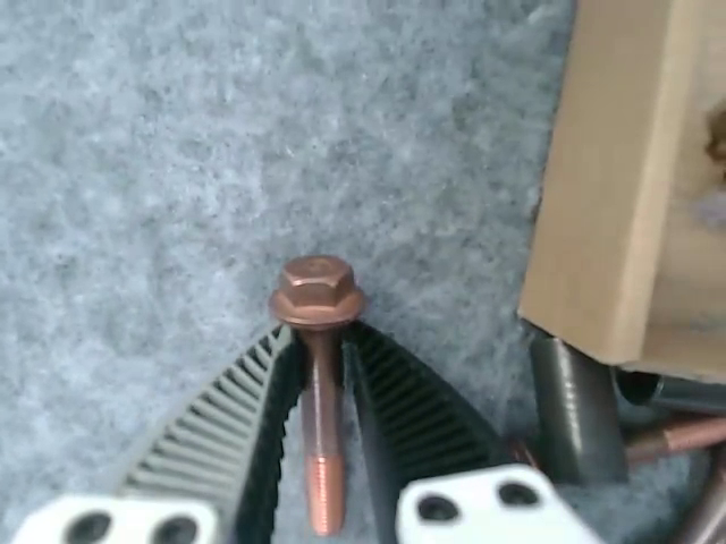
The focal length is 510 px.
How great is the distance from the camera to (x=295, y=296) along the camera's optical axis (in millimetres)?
105

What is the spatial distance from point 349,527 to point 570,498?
60 millimetres

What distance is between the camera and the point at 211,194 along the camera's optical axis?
0.116 meters

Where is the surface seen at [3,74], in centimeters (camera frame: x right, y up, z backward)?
(-7.7, 4.4, -11.0)

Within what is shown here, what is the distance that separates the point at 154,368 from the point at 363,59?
0.282 feet

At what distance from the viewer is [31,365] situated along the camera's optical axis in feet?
0.399

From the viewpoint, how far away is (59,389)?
123 mm

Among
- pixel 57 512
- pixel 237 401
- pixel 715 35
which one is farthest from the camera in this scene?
pixel 715 35

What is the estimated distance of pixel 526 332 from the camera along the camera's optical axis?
0.424 feet

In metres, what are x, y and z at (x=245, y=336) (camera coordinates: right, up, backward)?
(-0.027, -0.014, -0.122)

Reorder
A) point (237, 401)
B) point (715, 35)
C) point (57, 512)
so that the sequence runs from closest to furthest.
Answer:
point (57, 512) < point (237, 401) < point (715, 35)

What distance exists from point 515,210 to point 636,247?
35mm

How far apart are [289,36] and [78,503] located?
0.095 metres

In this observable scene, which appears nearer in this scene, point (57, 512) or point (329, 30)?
point (57, 512)

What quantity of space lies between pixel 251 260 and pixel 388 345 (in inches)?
1.47

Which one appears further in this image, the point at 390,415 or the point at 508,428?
the point at 508,428

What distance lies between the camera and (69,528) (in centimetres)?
6.8

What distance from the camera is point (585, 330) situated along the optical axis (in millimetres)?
103

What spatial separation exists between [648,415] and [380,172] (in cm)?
9.7

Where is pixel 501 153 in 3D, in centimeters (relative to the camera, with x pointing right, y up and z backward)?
(3.3, 2.9, -12.1)

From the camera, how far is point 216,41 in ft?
0.361

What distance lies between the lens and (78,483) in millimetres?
128
